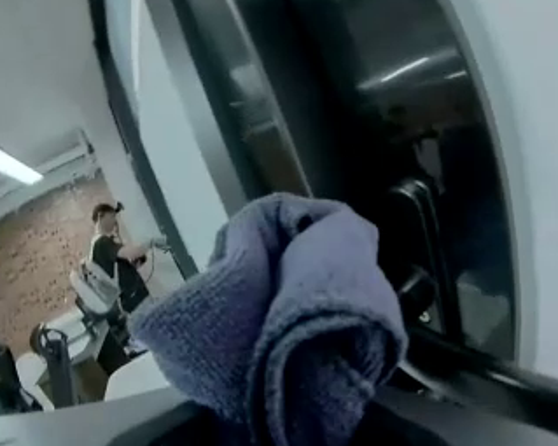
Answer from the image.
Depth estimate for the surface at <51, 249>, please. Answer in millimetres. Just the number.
2977
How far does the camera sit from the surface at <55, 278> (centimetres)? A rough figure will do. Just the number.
297
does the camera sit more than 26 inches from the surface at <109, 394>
yep
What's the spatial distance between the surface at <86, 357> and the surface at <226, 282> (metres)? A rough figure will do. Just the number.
2.02
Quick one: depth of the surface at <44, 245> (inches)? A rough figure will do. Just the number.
116
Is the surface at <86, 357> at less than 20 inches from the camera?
nope
